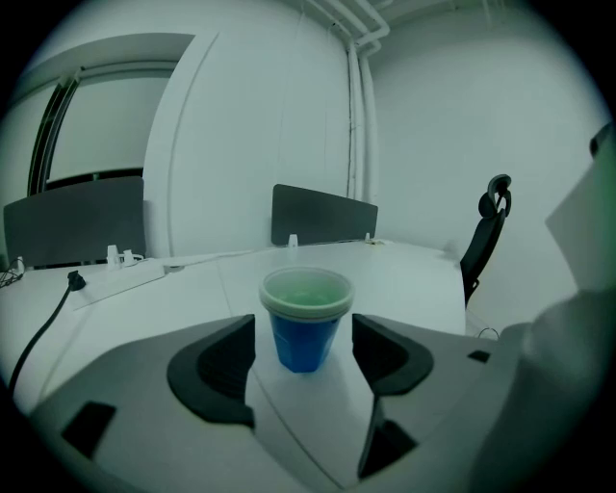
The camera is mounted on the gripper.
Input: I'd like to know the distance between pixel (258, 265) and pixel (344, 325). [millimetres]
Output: 285 mm
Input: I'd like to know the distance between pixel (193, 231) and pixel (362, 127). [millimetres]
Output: 1191 mm
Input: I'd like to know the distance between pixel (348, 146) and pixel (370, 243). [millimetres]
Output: 693 mm
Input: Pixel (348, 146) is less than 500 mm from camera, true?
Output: no
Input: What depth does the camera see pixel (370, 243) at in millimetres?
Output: 857 mm
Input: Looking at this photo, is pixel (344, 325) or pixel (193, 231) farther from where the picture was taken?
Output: pixel (193, 231)
